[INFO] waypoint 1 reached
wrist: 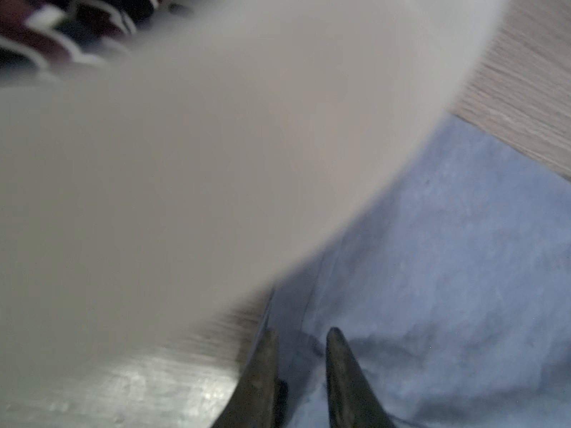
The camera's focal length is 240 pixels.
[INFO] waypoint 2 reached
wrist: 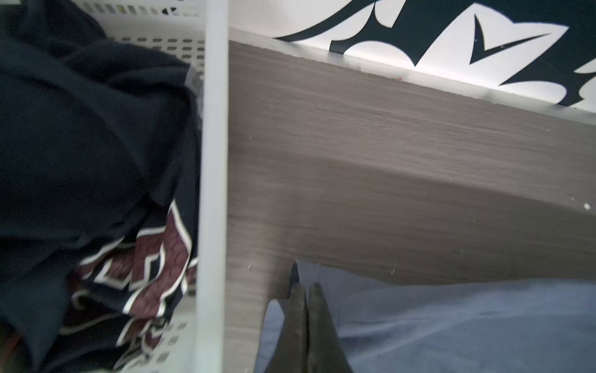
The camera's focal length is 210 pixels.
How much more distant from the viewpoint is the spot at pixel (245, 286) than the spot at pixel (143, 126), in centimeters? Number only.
7.2
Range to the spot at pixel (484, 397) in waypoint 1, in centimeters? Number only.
12.5
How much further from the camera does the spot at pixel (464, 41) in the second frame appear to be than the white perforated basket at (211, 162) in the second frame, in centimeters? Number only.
13.6
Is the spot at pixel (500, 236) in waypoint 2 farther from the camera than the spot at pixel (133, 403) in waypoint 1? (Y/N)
Y
